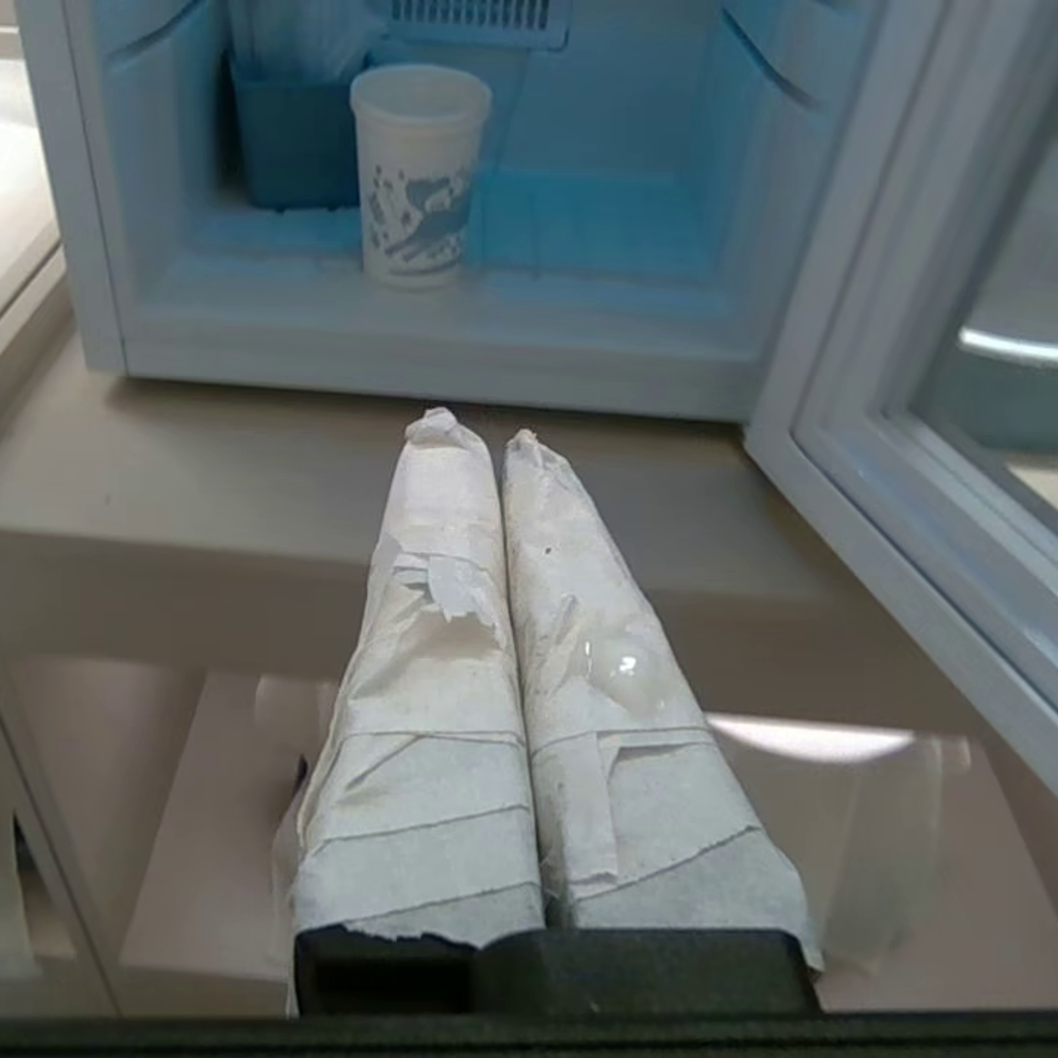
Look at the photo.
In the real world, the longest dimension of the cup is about 4.5 in.
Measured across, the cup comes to 2.3 in.
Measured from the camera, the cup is 18.3 in away.
